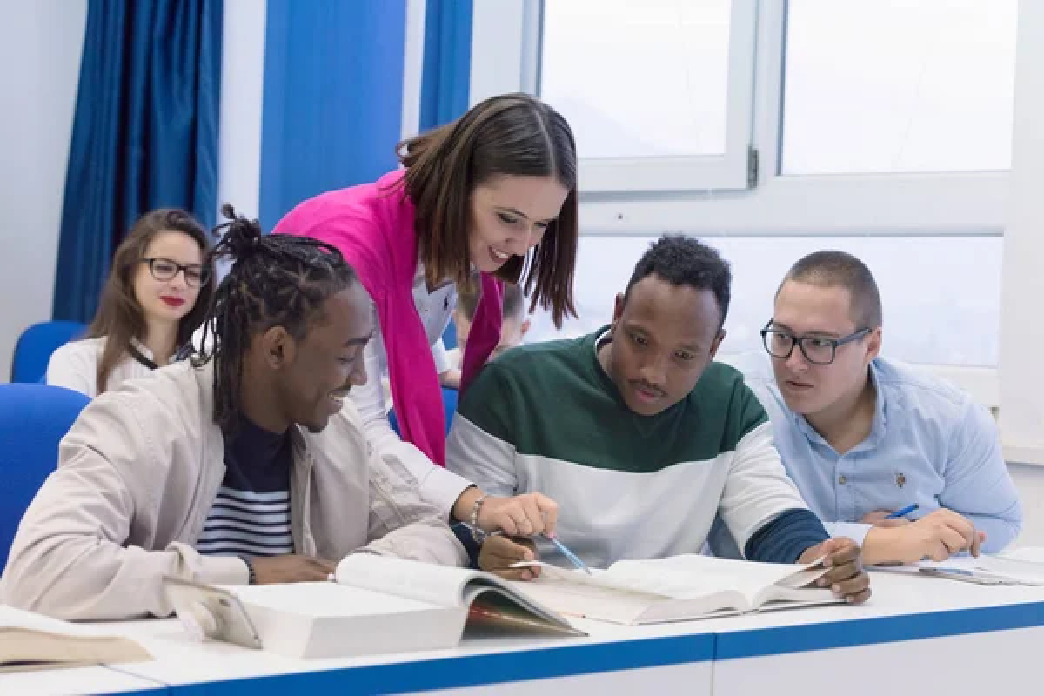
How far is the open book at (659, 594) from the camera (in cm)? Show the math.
Endpoints: (514, 586), (823, 574)
Real size ≈ 32.9 cm
Apparent size = √((823 - 514)² + (586 - 574)²) = 309 px
Focal length ≈ 1410 px
Distance from the camera = focal length × real size / apparent size = 1410 × 32.9 / 309 = 150.1 cm
